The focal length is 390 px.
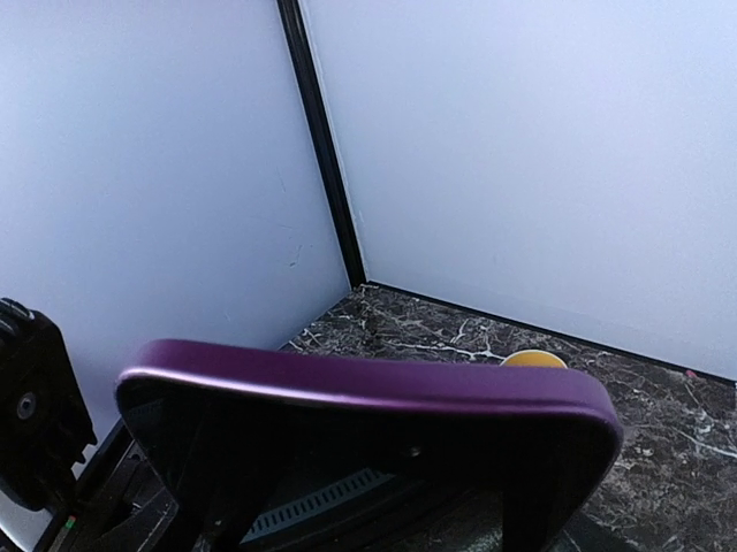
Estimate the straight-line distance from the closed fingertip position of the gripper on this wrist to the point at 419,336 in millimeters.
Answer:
624

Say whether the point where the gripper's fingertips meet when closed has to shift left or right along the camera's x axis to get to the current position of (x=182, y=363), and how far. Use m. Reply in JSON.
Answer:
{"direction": "left", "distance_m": 0.025}

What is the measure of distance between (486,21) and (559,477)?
589mm

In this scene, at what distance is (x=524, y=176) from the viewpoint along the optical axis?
552 mm

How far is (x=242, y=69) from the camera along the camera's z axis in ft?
2.077

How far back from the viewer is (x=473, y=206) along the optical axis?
64.6cm

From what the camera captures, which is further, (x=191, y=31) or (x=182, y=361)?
(x=191, y=31)

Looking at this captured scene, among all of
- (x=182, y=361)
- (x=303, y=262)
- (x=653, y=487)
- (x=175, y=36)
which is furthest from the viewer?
(x=303, y=262)

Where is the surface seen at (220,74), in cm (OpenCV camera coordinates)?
(-24.2, -35.8, 60.5)

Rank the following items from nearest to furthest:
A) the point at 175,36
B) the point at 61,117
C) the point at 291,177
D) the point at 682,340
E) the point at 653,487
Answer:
the point at 653,487
the point at 61,117
the point at 682,340
the point at 175,36
the point at 291,177

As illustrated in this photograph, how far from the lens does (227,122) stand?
0.639m

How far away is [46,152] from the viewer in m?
0.423

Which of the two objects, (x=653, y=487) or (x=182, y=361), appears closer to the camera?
(x=182, y=361)

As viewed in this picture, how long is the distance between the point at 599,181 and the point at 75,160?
2.476 feet

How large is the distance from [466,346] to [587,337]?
0.220 metres

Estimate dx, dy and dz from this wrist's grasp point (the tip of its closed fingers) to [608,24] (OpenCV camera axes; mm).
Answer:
(313, -368, 260)

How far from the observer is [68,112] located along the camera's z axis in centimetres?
43.1

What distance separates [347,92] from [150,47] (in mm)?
371

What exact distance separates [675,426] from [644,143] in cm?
38.7

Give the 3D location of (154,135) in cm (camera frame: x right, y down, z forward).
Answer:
(-32.4, -22.7, 54.6)

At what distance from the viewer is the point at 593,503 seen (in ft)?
1.173

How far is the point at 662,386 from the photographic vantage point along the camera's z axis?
45.6 cm

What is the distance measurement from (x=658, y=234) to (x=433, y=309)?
44.0 cm

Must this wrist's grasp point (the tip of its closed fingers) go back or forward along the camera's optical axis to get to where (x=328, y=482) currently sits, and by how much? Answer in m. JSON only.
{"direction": "back", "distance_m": 0.035}

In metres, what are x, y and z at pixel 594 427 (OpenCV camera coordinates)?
(0.033, 0.021, 0.045)

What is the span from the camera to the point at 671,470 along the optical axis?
0.347 metres

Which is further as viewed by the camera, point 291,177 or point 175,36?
point 291,177
